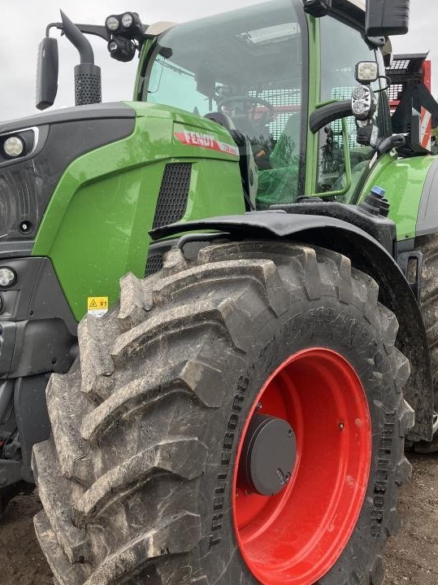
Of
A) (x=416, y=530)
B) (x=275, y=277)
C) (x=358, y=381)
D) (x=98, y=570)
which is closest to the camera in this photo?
(x=98, y=570)

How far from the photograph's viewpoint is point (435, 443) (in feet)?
11.8

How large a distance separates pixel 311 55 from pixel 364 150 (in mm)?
660

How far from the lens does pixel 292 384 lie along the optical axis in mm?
2369

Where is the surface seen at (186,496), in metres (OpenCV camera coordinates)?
(-0.08, 0.49, 1.57)

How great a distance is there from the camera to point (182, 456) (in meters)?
1.55

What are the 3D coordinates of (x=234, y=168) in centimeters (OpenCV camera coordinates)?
(7, -56, 286)

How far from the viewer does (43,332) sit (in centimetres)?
217

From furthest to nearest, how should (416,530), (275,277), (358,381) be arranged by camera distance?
(416,530)
(358,381)
(275,277)

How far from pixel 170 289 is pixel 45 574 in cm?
141

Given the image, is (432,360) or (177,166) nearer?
(177,166)

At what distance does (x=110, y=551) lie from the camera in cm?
156

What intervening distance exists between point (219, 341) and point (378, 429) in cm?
87

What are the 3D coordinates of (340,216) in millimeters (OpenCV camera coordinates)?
(510, -319, 2695)

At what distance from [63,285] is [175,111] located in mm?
884

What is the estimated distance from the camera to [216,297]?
68.6 inches

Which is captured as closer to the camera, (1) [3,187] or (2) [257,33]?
(1) [3,187]

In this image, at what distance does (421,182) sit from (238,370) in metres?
2.28

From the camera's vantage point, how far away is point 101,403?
5.37 ft

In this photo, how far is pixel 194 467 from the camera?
61.9 inches

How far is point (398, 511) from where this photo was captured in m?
3.11

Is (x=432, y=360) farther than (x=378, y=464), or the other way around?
(x=432, y=360)

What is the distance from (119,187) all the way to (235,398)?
3.27ft
